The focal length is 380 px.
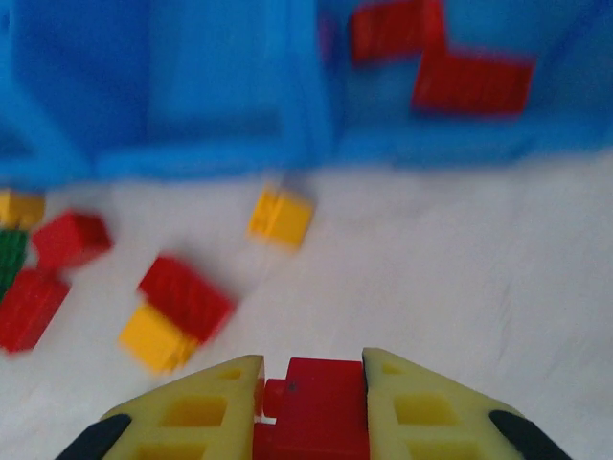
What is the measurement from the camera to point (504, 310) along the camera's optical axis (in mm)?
233

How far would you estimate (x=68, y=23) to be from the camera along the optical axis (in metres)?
0.23

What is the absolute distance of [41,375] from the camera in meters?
0.30

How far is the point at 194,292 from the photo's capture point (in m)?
0.25

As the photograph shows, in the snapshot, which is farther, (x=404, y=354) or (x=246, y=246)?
(x=246, y=246)

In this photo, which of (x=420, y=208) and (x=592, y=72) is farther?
(x=420, y=208)

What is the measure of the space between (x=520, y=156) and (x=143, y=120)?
258 mm

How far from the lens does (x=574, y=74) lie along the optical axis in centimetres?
19.3

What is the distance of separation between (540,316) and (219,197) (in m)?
0.23

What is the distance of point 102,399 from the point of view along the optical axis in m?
0.28

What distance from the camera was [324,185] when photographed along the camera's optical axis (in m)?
0.26

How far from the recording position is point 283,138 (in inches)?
8.28

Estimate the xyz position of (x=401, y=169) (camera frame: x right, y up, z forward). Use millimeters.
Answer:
(67, 42, 251)

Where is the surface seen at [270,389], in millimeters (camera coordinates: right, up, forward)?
(-7, -34, 82)

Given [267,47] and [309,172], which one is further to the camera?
[309,172]

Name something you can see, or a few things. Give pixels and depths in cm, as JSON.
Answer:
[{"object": "yellow brick", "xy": [281, 216], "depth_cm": 24.0}, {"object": "blue tray", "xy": [239, 153], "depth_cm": 21.6}]

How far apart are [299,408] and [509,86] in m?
0.22

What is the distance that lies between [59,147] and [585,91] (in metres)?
0.29
